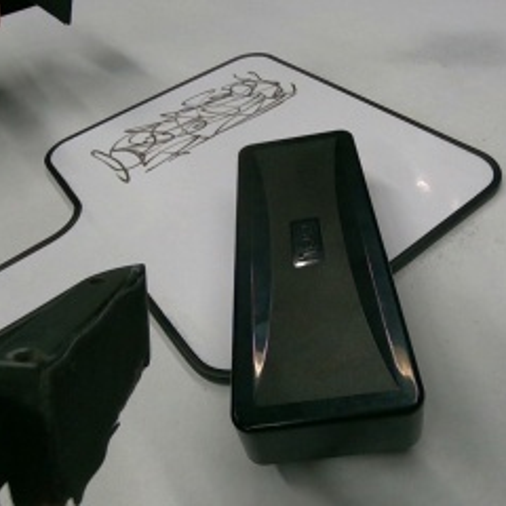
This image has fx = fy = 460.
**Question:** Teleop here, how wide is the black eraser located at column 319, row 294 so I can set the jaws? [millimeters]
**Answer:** 48mm

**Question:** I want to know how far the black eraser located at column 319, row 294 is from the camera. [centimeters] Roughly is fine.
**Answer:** 14cm

